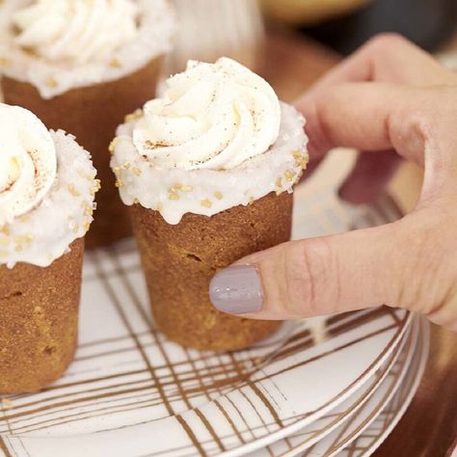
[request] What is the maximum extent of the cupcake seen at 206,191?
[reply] 75 millimeters
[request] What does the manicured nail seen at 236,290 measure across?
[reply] 12 millimeters
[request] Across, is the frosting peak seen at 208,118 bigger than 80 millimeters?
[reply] no
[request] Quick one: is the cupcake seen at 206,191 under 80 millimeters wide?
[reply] yes
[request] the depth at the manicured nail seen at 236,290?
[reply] 311 millimeters
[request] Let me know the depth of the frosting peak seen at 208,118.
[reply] 314 millimeters
